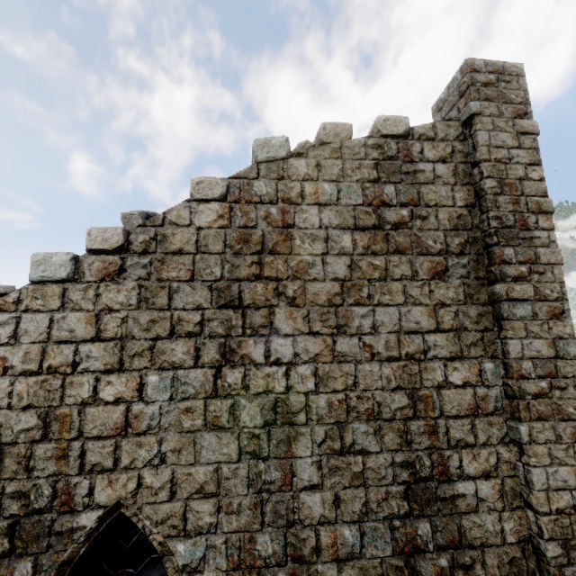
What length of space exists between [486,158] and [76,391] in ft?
26.8

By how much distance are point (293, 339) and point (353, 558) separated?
131 inches

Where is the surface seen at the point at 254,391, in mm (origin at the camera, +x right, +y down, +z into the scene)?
(-546, 1682, 4660)

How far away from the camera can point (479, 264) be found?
542cm

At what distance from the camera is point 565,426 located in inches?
186

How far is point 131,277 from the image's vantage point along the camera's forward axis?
475cm

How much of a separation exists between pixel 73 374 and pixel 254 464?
10.1ft

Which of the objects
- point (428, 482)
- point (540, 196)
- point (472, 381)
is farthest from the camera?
point (540, 196)

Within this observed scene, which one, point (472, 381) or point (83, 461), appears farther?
point (472, 381)

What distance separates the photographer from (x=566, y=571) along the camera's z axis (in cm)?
425

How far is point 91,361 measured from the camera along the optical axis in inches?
175

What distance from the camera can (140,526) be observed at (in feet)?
13.8

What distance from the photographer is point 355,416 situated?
4.72 meters

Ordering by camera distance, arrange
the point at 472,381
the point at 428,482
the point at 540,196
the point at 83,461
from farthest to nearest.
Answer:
1. the point at 540,196
2. the point at 472,381
3. the point at 428,482
4. the point at 83,461

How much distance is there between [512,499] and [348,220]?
17.6 ft

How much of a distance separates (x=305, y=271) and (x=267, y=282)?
70 cm

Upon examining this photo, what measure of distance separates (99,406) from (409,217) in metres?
6.13

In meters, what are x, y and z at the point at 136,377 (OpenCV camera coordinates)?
(-2.37, 1.40, 4.49)

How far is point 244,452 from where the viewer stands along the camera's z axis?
4473 mm

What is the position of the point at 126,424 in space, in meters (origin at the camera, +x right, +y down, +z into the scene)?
(-2.45, 2.07, 4.36)

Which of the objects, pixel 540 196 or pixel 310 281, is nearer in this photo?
pixel 310 281

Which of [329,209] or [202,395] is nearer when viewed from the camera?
[202,395]

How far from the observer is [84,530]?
4.06 meters
